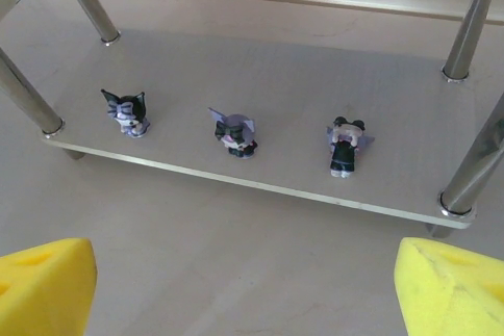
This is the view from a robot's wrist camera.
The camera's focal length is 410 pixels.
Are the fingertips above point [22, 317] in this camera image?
Yes.
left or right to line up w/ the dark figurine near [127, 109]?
Pretty sure it's left.
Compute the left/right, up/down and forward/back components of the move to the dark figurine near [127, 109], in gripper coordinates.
You'd move 12.5 cm to the left, 12.3 cm down and 32.4 cm forward.
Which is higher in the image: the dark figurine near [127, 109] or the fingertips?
The dark figurine near [127, 109] is higher in the image.
